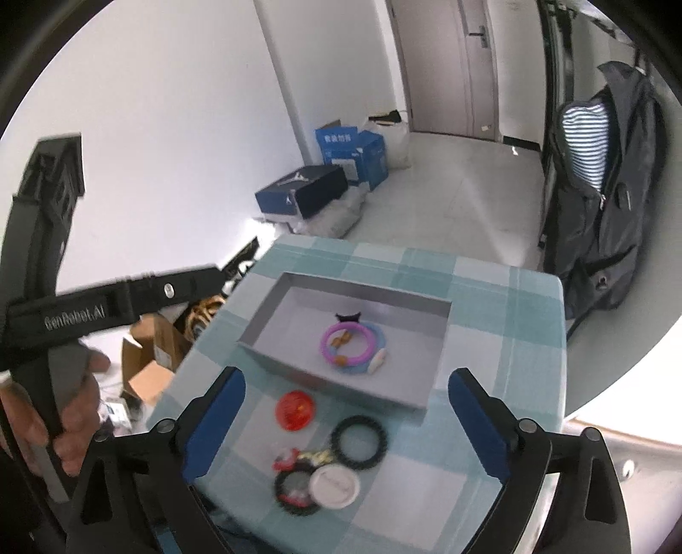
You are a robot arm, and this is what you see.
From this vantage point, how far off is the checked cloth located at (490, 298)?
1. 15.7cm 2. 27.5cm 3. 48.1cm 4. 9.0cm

2

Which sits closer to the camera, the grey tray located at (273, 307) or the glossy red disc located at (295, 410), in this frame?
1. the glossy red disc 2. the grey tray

1

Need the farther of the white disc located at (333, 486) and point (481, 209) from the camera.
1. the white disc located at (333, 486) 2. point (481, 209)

2

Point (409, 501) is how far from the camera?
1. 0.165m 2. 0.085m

1

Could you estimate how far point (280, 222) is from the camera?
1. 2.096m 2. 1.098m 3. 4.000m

2

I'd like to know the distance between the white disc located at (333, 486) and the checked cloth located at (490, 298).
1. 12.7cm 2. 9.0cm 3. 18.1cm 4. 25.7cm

4

